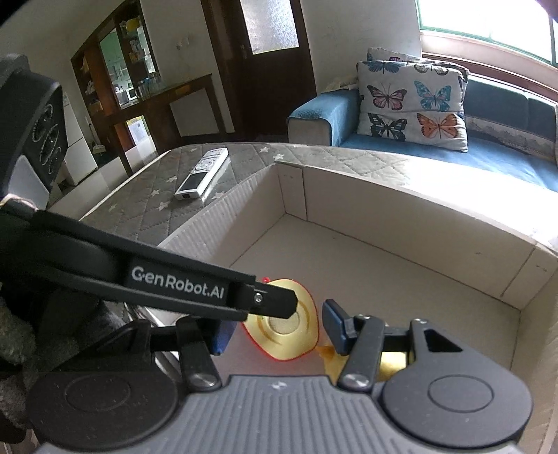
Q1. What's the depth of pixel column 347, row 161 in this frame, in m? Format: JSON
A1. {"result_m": 0.386}

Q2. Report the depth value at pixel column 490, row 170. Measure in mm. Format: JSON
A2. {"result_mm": 872}

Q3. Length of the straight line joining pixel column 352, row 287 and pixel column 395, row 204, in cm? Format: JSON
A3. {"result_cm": 7.8}

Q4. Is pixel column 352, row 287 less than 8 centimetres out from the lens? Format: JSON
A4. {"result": false}

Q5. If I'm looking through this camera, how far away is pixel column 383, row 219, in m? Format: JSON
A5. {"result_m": 0.211}

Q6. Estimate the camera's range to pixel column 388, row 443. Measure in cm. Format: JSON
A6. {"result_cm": 3.3}

